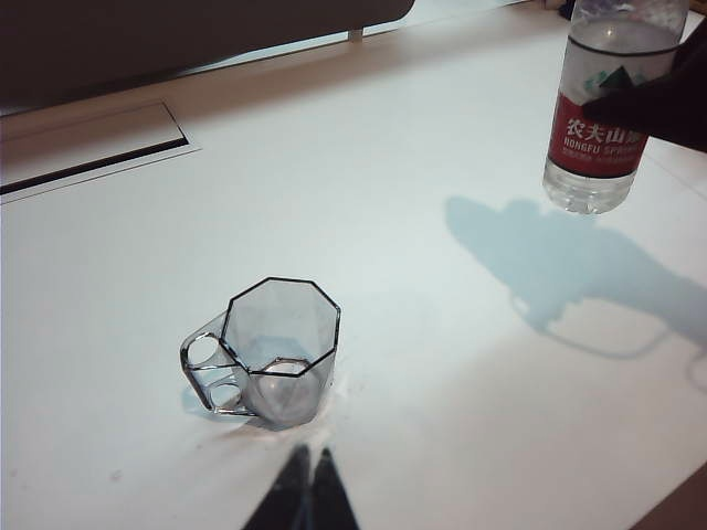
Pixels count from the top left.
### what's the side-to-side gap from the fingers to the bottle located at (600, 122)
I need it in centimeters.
Right by 15.9 centimeters

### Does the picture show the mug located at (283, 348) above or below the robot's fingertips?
Above

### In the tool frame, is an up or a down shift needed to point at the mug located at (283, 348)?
Down

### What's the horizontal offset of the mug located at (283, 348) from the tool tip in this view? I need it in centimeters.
Left by 6.0 centimeters

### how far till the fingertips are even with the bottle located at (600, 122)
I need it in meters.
Roughly 0.266 meters

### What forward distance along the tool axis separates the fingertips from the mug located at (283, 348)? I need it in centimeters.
Roughly 27.0 centimeters

